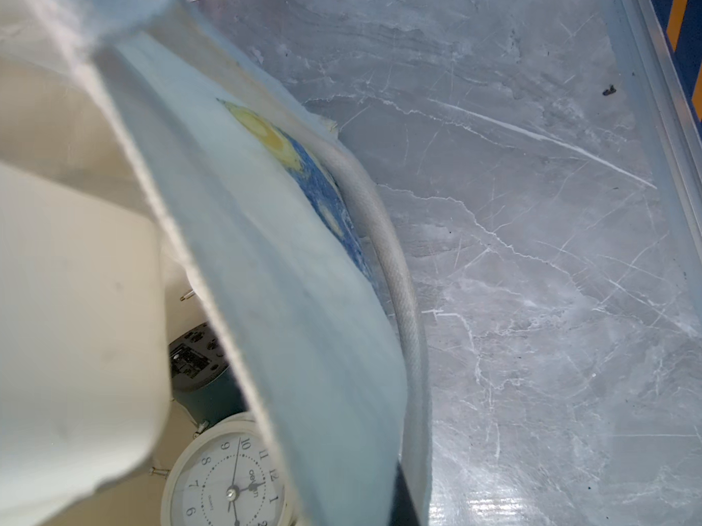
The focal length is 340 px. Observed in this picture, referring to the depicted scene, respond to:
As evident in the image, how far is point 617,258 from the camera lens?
30.7 centimetres

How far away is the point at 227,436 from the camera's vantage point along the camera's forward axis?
235 mm

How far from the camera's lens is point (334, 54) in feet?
1.29

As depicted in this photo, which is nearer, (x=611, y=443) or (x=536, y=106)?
(x=611, y=443)

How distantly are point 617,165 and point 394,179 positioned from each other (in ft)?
0.71

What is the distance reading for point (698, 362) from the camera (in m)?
0.28

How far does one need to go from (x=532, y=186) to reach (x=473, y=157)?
0.06 m

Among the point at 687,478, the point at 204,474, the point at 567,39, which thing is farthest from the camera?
the point at 567,39

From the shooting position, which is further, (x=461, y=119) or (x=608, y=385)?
(x=461, y=119)

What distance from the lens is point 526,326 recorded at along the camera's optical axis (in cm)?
31.4

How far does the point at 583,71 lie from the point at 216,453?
1.497 ft

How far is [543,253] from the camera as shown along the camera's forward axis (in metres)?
0.32

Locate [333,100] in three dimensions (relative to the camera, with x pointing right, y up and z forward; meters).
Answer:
(-0.019, 0.173, 0.384)

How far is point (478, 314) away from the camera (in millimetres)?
324

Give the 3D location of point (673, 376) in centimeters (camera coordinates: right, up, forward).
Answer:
(28.1, -9.2, 28.7)

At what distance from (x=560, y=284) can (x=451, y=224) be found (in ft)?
0.37

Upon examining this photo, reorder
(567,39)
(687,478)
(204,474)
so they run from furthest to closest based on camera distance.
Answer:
(567,39)
(687,478)
(204,474)

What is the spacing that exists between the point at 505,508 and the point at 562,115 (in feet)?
1.15

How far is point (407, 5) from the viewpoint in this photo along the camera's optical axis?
0.38m

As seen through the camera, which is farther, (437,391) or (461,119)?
(461,119)

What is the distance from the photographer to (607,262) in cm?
30.8

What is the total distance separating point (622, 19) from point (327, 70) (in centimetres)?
32.7

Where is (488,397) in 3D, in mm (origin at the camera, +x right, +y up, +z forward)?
(127, -114, 314)
